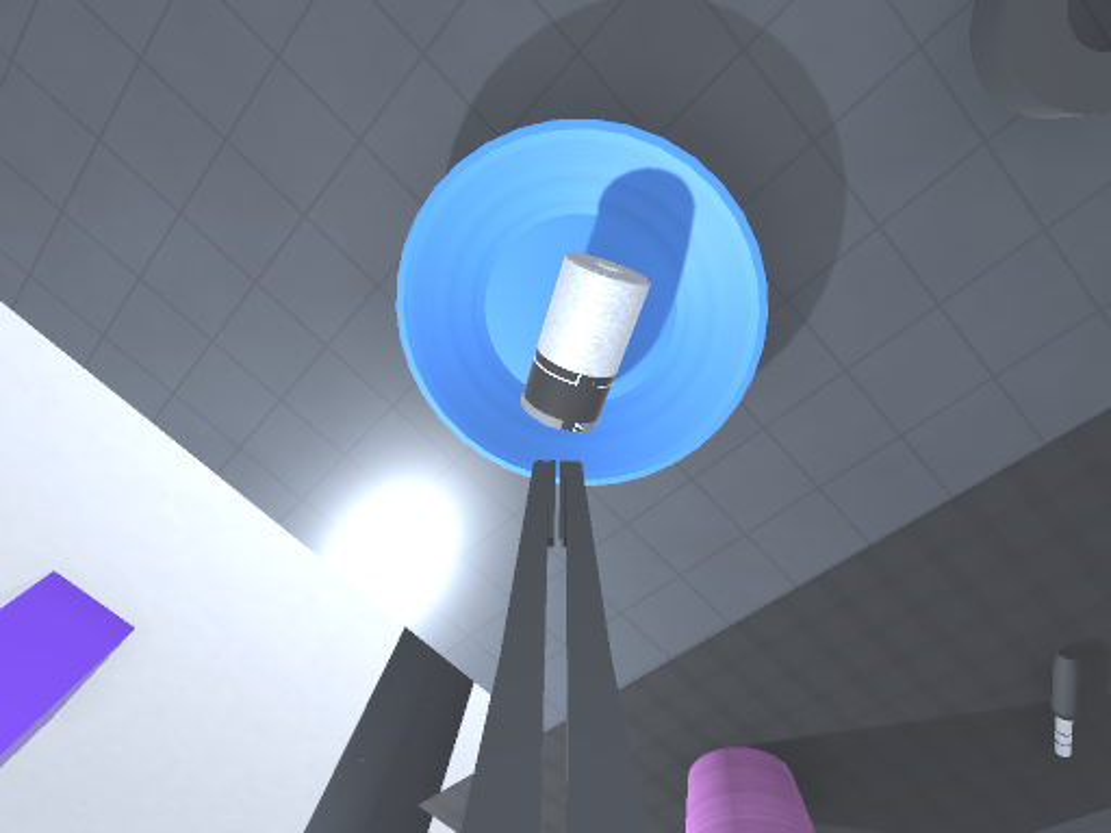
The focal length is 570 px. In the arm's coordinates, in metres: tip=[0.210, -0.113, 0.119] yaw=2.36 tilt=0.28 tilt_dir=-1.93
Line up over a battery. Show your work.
Battery: pixel (582, 341)
Spot straight below the gripper: (578, 383)
Offset right in the picture ≈ 0.002 m
Offset up in the picture ≈ 0.016 m
Picture right, in the arm's axes = (cos(yaw), sin(yaw)) = (cos(2.36), sin(2.36)) = (-0.710, 0.704)
Picture up, in the arm's axes = (-sin(yaw), cos(yaw)) = (-0.704, -0.710)
Move = offset right * picture right + offset up * picture up = 0.002 * (-0.710, 0.704) + 0.016 * (-0.704, -0.710) = (-0.013, -0.010) m
Goal = tip + move = (0.210, -0.113) + (-0.013, -0.010) = (0.197, -0.123) m
Distance to move = sqrt((-0.013)^2 + (-0.010)^2) = 0.016 m
Lined up before moving (within 0.02 m)? 0.016 < 0.02, so yes
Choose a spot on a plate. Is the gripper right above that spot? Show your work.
Plate: pixel (511, 270)
Spot straight below the gripper: (578, 383)
Offset right in the picture ≈ -0.031 m
Offset up in the picture ≈ 0.034 m
Picture right, in the arm's axes = (cos(yaw), sin(yaw)) = (cos(2.36), sin(2.36)) = (-0.710, 0.704)
Picture up, in the arm's axes = (-sin(yaw), cos(yaw)) = (-0.704, -0.710)
Move = offset right * picture right + offset up * picture up = -0.031 * (-0.710, 0.704) + 0.034 * (-0.704, -0.710) = (-0.002, -0.046) m
Goal = tip + move = (0.210, -0.113) + (-0.002, -0.046) = (0.208, -0.159) m
Distance to move = sqrt((-0.002)^2 + (-0.046)^2) = 0.046 m
Lined up (within 0.02 m)? 0.046 >= 0.02, so no
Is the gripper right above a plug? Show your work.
Plug: pixel (1064, 699)
Spot straight below the gripper: (578, 383)
Offset right in the picture ≈ 0.239 m
Offset up in the picture ≈ -0.161 m
Picture right, in the arm's axes = (cos(yaw), sin(yaw)) = (cos(2.36), sin(2.36)) = (-0.710, 0.704)
Picture up, in the arm's axes = (-sin(yaw), cos(yaw)) = (-0.704, -0.710)
Move = offset right * picture right + offset up * picture up = 0.239 * (-0.710, 0.704) + (-0.161) * (-0.704, -0.710) = (-0.056, 0.283) m
Goal = tip + move = (0.210, -0.113) + (-0.056, 0.283) = (0.154, 0.170) m
Distance to move = sqrt((-0.056)^2 + 0.283^2) = 0.288 m
Lined up (within 0.02 m)? 0.288 >= 0.02, so no
